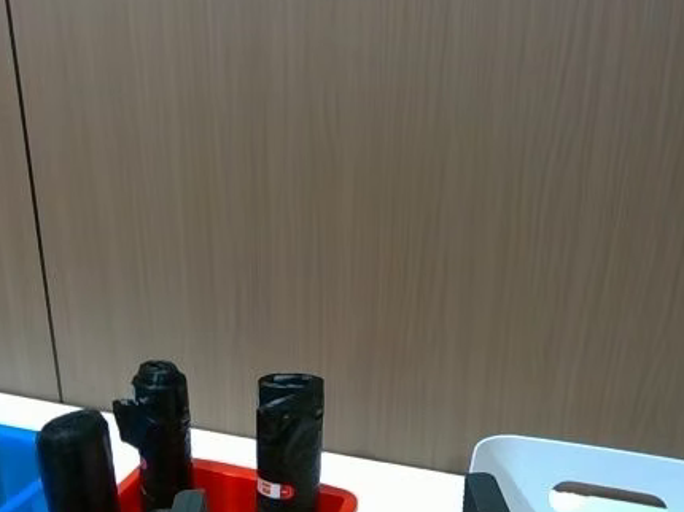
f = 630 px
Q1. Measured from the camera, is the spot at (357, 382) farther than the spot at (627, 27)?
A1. Yes.

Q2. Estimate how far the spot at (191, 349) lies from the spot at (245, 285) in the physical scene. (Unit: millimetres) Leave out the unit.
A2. 100

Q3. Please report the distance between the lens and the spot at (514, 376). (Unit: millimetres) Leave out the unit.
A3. 572

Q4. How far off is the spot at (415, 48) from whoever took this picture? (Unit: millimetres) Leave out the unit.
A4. 531

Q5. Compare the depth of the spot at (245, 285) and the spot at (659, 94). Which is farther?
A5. spot at (245, 285)

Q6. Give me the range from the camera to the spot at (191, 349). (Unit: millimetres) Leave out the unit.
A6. 657

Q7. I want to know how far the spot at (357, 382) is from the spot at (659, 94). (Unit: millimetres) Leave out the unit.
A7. 358

